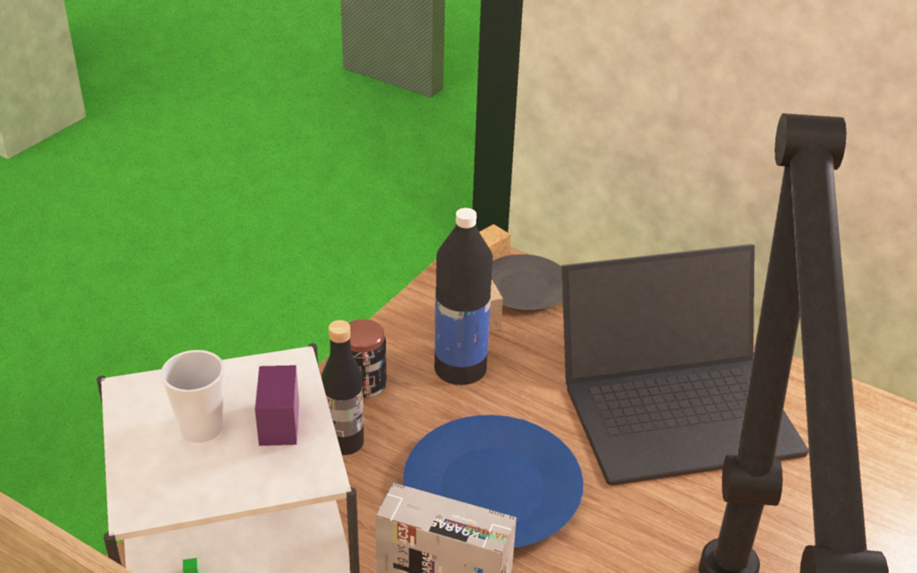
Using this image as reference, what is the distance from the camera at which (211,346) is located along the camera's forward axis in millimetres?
3271

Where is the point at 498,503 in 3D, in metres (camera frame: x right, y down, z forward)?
(0.058, 0.320, 1.713)

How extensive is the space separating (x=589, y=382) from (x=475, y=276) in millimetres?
287

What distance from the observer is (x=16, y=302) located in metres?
3.40

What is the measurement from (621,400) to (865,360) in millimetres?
556

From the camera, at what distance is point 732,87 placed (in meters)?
2.01

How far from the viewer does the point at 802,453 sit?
1.80 meters

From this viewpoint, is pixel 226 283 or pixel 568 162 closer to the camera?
pixel 568 162

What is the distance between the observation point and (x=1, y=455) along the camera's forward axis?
292.2 cm

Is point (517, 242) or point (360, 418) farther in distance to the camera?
point (517, 242)

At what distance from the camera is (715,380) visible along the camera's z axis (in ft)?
6.32

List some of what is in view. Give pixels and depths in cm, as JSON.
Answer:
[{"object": "jar", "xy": [370, 354], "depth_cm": 183.0}, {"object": "cup", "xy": [196, 404], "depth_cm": 132.5}]

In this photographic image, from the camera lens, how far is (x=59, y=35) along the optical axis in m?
4.01

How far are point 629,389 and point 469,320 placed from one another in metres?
0.29

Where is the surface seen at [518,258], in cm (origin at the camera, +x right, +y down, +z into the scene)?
(11.2, -5.2, 217.7)

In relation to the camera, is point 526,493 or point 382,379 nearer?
point 526,493

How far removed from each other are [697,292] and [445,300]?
0.42 metres

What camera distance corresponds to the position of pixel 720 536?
5.168ft
